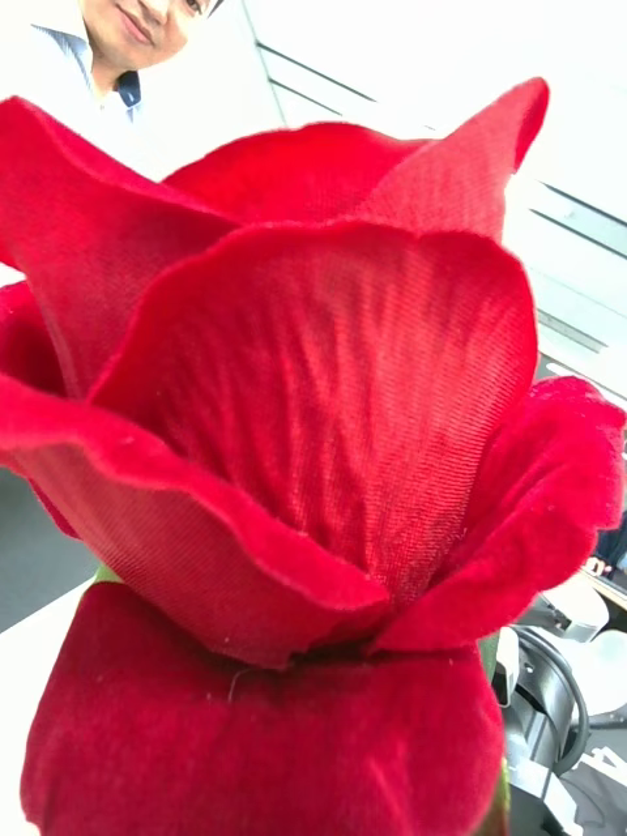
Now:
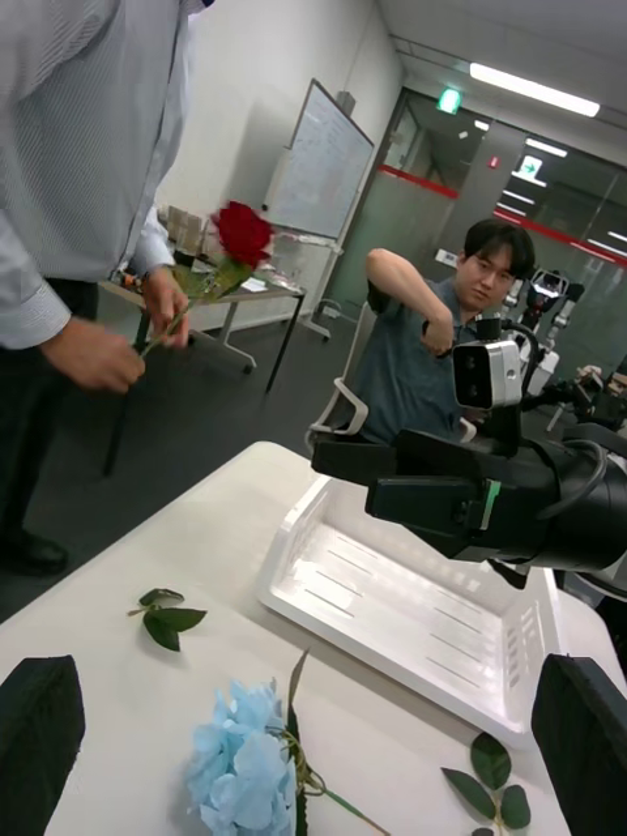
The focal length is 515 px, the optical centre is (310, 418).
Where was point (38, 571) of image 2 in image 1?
out of view
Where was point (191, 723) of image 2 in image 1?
out of view
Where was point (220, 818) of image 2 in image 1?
out of view
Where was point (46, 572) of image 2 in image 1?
out of view
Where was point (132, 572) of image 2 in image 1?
out of view
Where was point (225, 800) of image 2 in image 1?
out of view
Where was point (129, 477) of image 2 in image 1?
out of view
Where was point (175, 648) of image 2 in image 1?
out of view
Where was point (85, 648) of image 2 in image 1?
out of view
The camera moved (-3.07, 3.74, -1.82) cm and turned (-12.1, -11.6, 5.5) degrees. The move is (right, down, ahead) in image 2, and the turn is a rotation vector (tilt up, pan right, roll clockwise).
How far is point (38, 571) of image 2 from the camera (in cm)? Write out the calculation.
Match in image 1: out of view, so can't triangulate
Depth by eye ≈ 153.2 cm
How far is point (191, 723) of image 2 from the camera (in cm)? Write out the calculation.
Match in image 1: out of view, so can't triangulate
Depth by eye ≈ 47.8 cm
